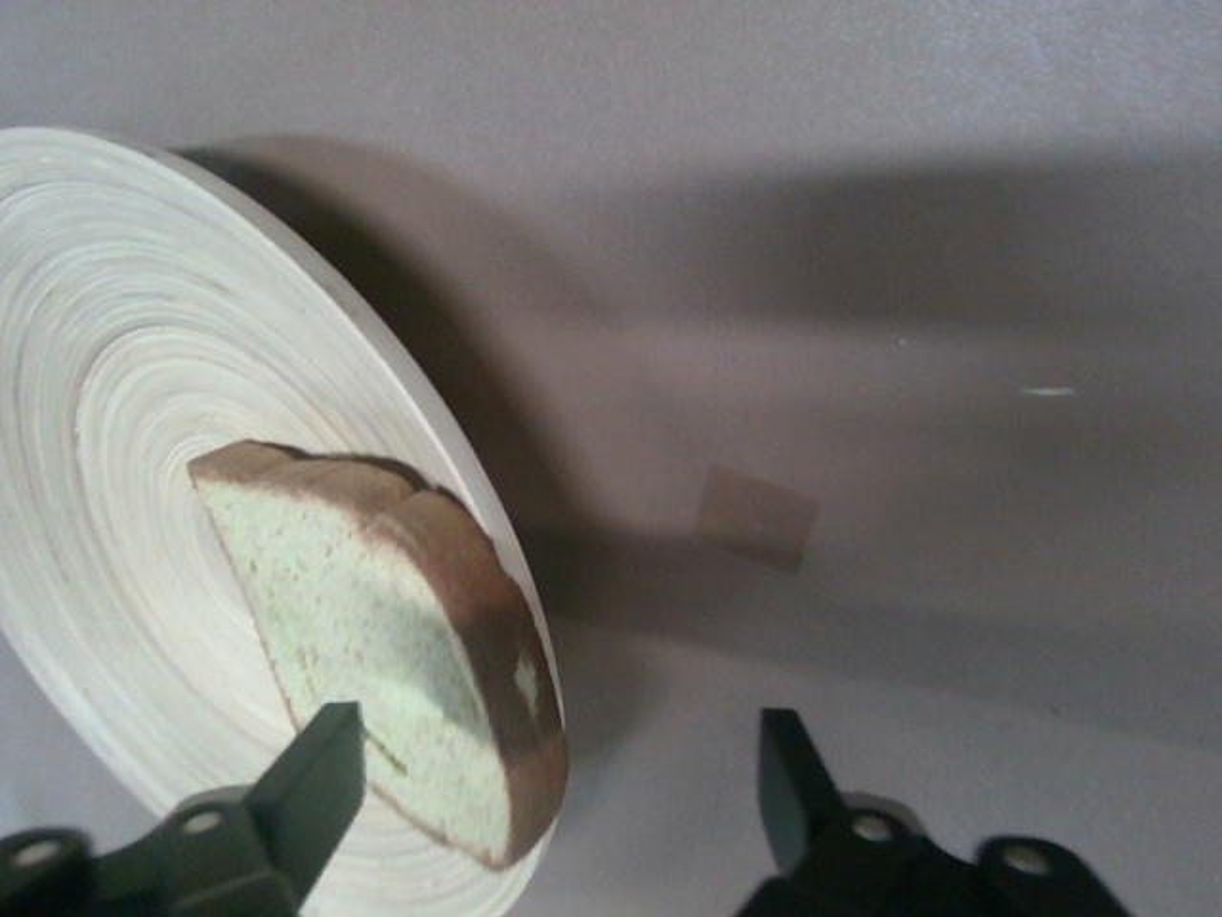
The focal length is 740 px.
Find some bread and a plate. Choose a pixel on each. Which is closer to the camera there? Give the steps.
Bread: pixel (384, 600), depth ≈ 17.6 cm
Plate: pixel (176, 325), depth ≈ 23.2 cm
Compare the depths: 17.6 < 23.2
Answer: bread
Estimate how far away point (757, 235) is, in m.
0.164
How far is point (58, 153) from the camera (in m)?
0.190
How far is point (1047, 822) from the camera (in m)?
0.186
